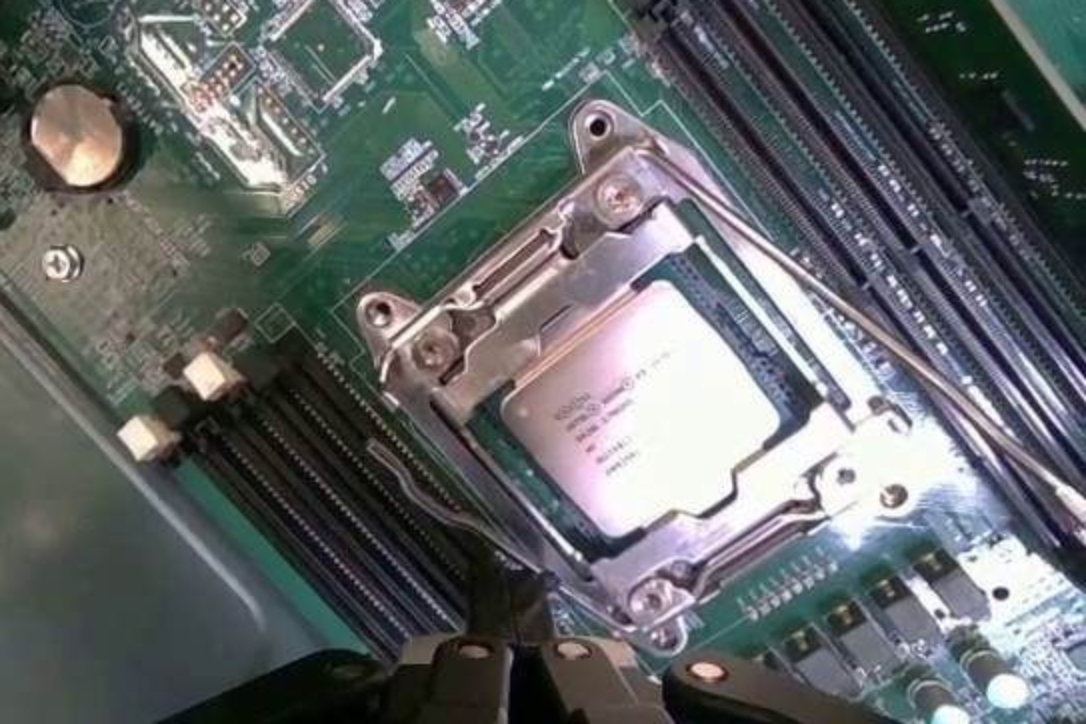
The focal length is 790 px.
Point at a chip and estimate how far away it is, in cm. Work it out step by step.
Position in the image: (661, 413)
Edge pixels: (561, 487), (733, 350)
Size in the image = √((733 - 561)² + (487 - 350)²) = 220 px
Actual size ≈ 4.3 cm
Depth = focal length × actual size / size in the image = 790 × 4.3 / 220 = 15.4 cm
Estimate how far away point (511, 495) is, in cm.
16.5
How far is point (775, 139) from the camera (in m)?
0.142
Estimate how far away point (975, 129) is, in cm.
13.3
